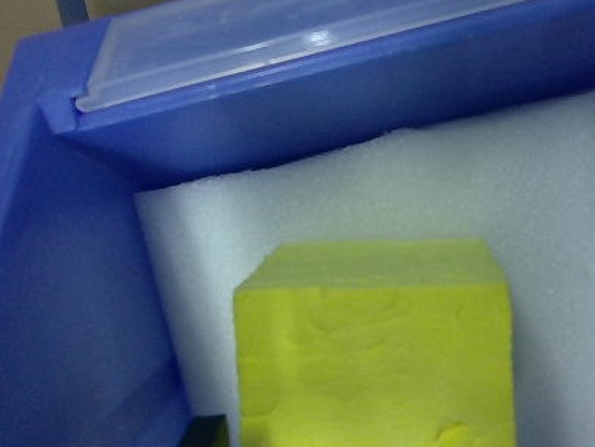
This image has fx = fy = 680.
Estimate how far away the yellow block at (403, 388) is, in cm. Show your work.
Actual span ≈ 6.1 cm
Edges: (239, 388), (513, 388)
Span in pixels = 513 − 239 = 274 px
Depth = focal length × actual span / span in pixels = 680 × 6.1 / 274 = 15.1 cm
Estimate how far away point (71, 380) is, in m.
0.16
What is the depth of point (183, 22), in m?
0.18
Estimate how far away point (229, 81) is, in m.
0.17
